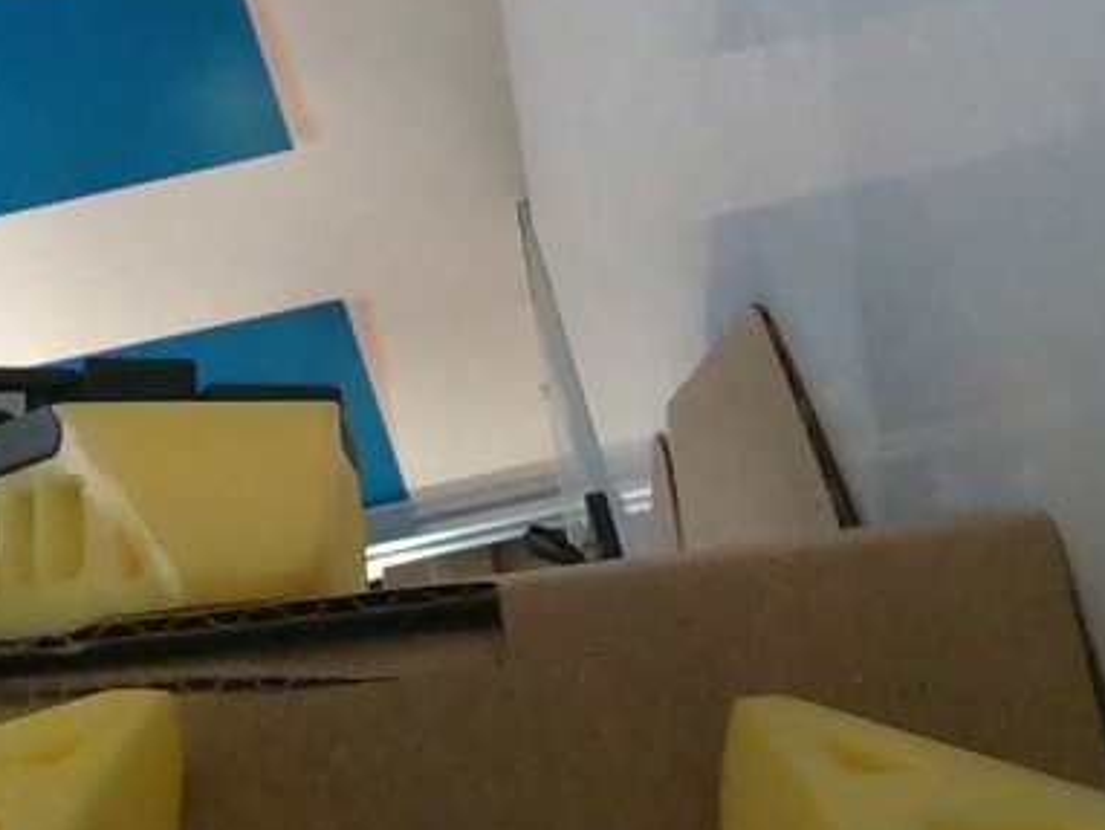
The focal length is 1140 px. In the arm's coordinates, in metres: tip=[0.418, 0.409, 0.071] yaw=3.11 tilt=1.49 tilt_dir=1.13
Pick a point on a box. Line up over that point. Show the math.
Box: pixel (449, 819)
Spot straight below the gripper: (909, 656)
Error right in the picture ≈ 0.006 m, ignoring height (the point only appears left of the landing spot because of the viewpoint)
Error up in the picture ≈ 0.001 m
Picture right, in the arm's axes = (cos(yaw), sin(yaw)) = (cos(3.11), sin(3.11)) = (-1.000, 0.032)
Picture up, in the arm's axes = (-sin(yaw), cos(yaw)) = (-0.032, -1.000)
Move = error right * picture right + error up * picture up = 0.006 * (-1.000, 0.032) + 0.001 * (-0.032, -1.000) = (-0.006, -0.001) m
Goal = tip + move = (0.418, 0.409) + (-0.006, -0.001) = (0.412, 0.408) m
Distance to move = sqrt((-0.006)^2 + (-0.001)^2) = 0.006 m
Already lined up (within 0.02 m)? 0.006 < 0.02, so yes
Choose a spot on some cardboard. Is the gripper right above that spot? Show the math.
Cardboard: pixel (744, 467)
Spot straight below the gripper: (909, 656)
Error right in the picture ≈ 0.008 m, ignoring height (the point only appears left of the landing spot because of the viewpoint)
Error up in the picture ≈ -0.118 m, ignoring height (the point only appears above the landing spot because of the viewpoint)
Picture right, in the arm's axes = (cos(yaw), sin(yaw)) = (cos(3.11), sin(3.11)) = (-1.000, 0.032)
Picture up, in the arm's axes = (-sin(yaw), cos(yaw)) = (-0.032, -1.000)
Move = error right * picture right + error up * picture up = 0.008 * (-1.000, 0.032) + (-0.118) * (-0.032, -1.000) = (-0.004, 0.118) m
Goal = tip + move = (0.418, 0.409) + (-0.004, 0.118) = (0.414, 0.527) m
Distance to move = sqrt((-0.004)^2 + 0.118^2) = 0.118 m
Lined up (within 0.02 m)? 0.118 >= 0.02, so no
